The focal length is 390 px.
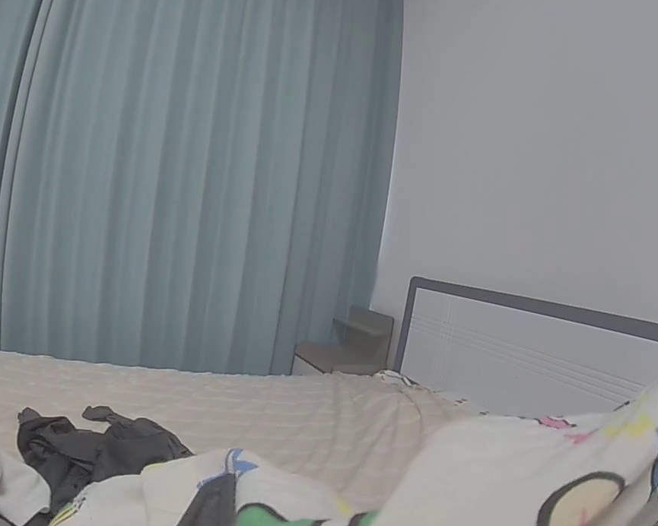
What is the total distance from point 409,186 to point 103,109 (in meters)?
1.389

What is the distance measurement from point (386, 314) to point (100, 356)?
1.308m

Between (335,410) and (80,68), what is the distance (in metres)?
1.588

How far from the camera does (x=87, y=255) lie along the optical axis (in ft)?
4.435

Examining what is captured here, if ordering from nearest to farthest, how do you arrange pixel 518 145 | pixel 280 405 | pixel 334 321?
pixel 280 405 → pixel 518 145 → pixel 334 321

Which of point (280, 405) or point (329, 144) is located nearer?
point (280, 405)

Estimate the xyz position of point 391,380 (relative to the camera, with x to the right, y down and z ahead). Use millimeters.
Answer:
(276, 496, 1667)

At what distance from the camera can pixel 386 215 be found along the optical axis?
6.596 feet

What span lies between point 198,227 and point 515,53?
141.9cm

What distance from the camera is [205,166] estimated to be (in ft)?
5.103

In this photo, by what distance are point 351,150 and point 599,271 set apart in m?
1.222

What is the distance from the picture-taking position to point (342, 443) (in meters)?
0.969

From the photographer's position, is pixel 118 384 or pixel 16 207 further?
pixel 16 207

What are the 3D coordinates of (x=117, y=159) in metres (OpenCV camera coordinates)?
(-0.818, -0.423, 1.379)

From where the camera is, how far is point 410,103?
75.66 inches

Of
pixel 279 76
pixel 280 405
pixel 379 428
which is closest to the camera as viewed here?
pixel 379 428

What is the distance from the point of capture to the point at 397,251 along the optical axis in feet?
6.252

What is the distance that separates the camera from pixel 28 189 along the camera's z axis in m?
1.211

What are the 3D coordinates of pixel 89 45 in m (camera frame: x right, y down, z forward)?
(-0.916, -0.902, 1.269)

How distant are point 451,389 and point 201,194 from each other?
1.241 m

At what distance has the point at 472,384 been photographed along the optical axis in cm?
135.5

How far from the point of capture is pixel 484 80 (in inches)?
59.04

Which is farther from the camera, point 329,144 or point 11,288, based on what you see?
point 329,144
